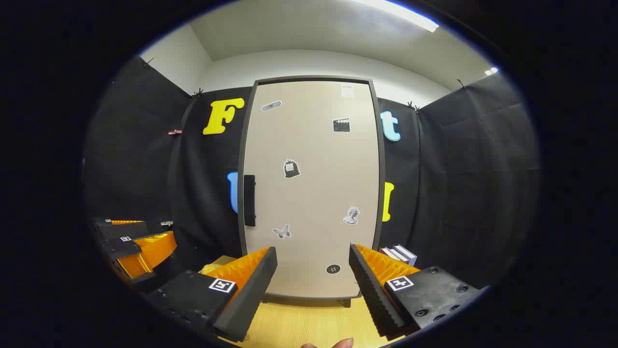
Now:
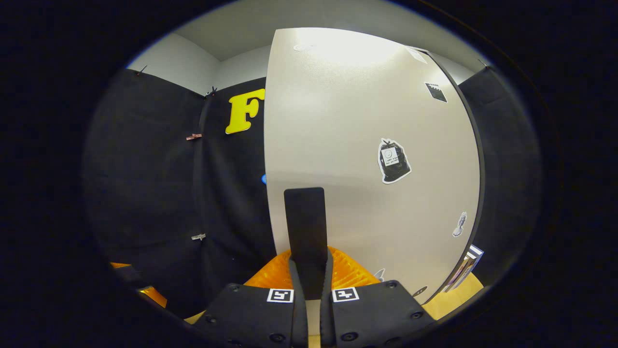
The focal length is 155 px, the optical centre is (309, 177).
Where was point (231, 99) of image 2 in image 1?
[212, 103]
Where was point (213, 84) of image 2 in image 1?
[201, 85]
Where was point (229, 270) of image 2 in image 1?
[191, 257]
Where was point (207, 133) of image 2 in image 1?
[187, 130]
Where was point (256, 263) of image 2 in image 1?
[215, 251]
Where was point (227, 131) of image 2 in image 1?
[204, 132]
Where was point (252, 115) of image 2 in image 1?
[227, 120]
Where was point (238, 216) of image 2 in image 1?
[203, 207]
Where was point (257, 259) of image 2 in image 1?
[215, 248]
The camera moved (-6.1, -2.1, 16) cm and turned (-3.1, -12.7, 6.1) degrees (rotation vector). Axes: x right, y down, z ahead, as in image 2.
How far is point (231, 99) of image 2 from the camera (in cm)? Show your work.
Match in image 1: (212, 103)
Lens distortion: too large to triangulate
Depth by eye ~ 76.2 cm
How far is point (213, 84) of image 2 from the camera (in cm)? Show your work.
Match in image 1: (201, 85)
Lens distortion: too large to triangulate
Depth by eye ~ 76.0 cm
